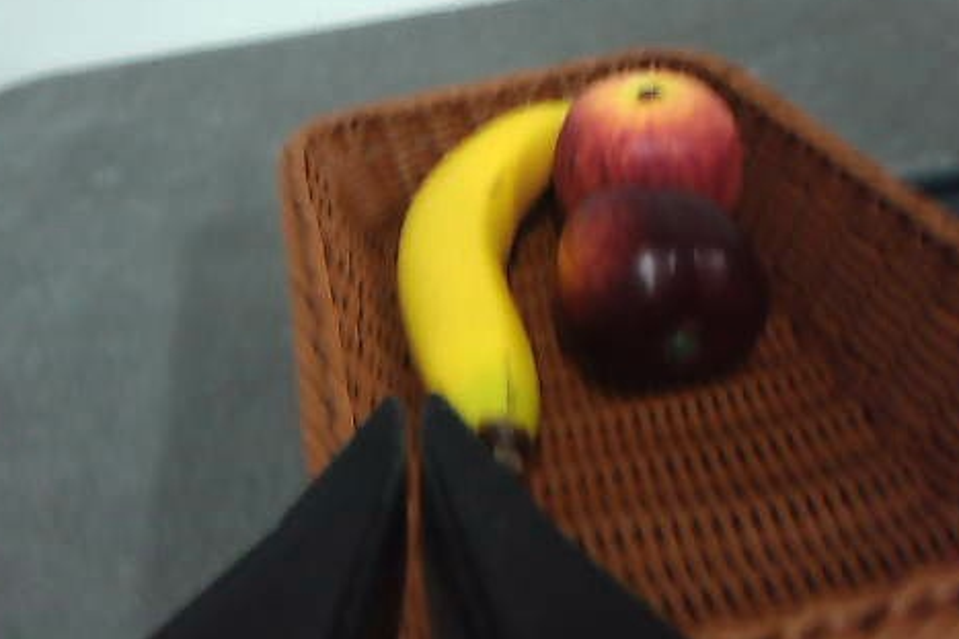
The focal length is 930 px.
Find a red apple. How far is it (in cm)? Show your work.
Pixel: (647, 126)
Endpoints: (559, 140), (737, 138)
Apparent size = sqrt((737 - 559)**2 + (140 - 138)**2) = 178 px
Actual size ~ 6.3 cm
Depth = focal length * actual size / apparent size = 930 * 6.3 / 178 = 32.9 cm
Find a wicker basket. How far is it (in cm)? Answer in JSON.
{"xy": [834, 512], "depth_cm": 25.4}
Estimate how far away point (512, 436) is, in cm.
25.0
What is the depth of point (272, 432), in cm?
32.1
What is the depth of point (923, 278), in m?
0.271
